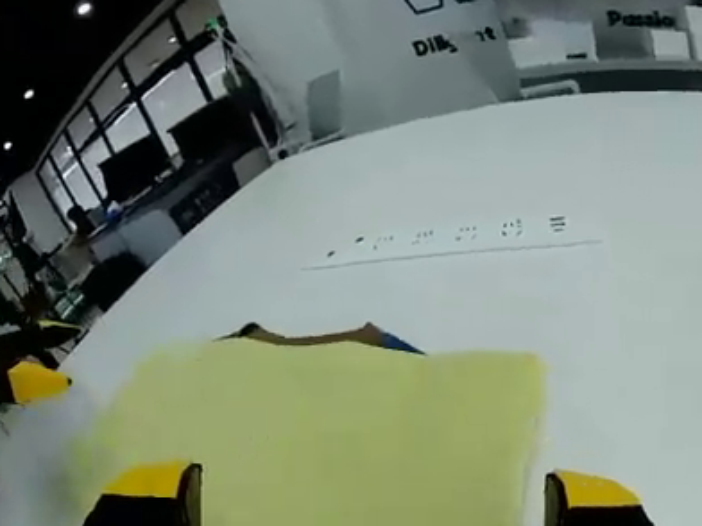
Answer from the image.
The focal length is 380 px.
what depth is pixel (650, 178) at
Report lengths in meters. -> 0.299 m.
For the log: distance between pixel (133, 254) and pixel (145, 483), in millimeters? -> 2536 mm.
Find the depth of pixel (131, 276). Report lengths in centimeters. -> 219.4 cm.
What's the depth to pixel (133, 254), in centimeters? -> 220.2 cm.
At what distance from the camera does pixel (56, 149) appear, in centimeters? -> 434.8 cm.
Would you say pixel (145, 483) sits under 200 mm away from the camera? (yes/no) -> Yes.
